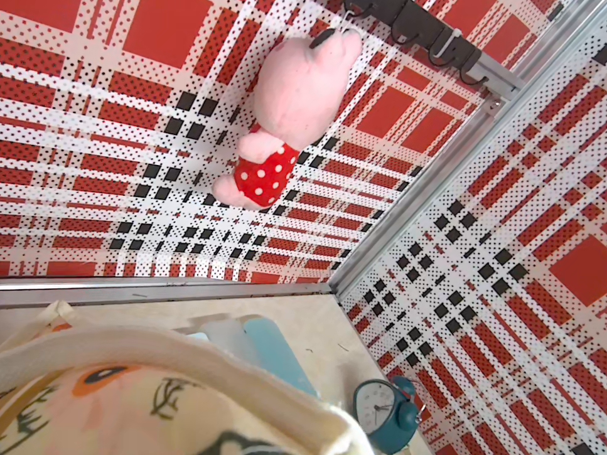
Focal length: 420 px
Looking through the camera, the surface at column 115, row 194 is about 51 centimetres away.
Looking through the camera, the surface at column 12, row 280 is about 49 centimetres away.
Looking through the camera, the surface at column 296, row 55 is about 41 centimetres away.
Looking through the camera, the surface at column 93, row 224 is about 53 centimetres away.
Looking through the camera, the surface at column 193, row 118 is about 49 centimetres away.
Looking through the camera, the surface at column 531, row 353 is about 73 centimetres away.
